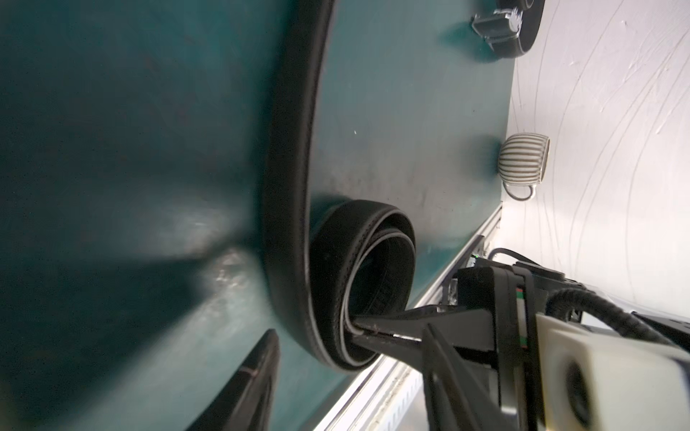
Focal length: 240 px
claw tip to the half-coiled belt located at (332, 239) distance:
0.05 m
